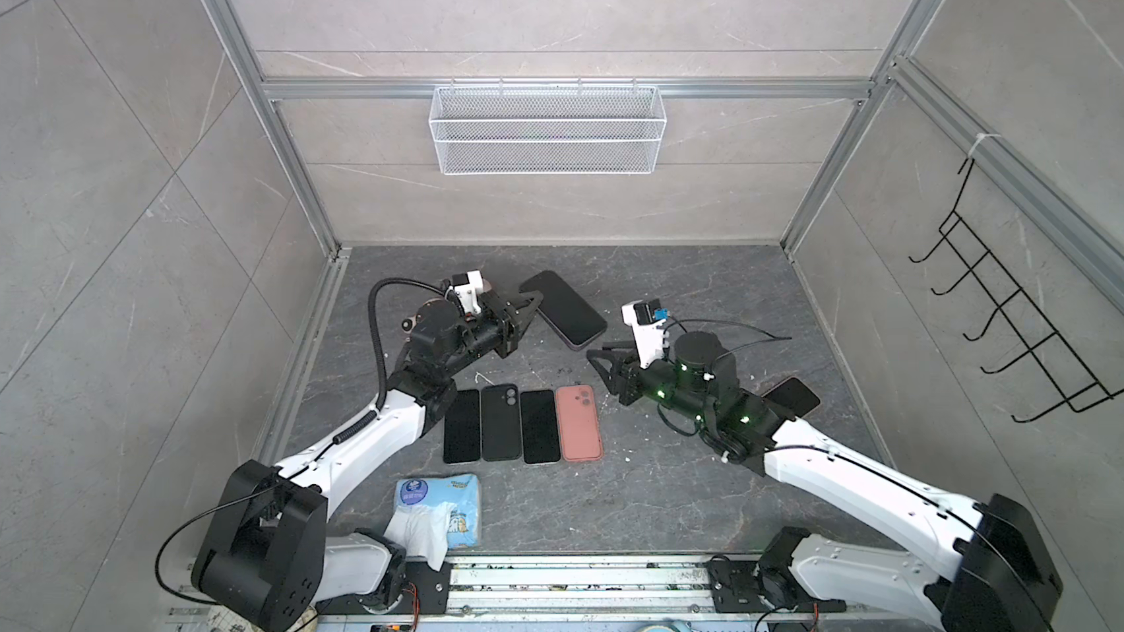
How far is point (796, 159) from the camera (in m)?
1.102
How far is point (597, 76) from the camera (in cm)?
93.3
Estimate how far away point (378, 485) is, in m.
0.853
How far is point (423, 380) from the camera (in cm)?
63.8
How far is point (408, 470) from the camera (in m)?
0.868
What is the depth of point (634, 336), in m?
0.672
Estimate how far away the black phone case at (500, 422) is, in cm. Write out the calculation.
True size ≈ 15.0 cm
Opposite edges: (500, 384), (500, 461)
Size in the image = 461 - 384 = 77 px
Focal length ≈ 480 px
Depth = focal length * true size / size in the image = 480 * 15.0 / 77 = 93.5 cm
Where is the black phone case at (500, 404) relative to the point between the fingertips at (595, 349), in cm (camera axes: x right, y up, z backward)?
-16.5, -13.3, -18.7
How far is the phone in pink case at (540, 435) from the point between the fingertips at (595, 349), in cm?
24.1
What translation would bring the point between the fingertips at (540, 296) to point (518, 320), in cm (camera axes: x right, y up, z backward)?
-3.2, -3.5, 6.1
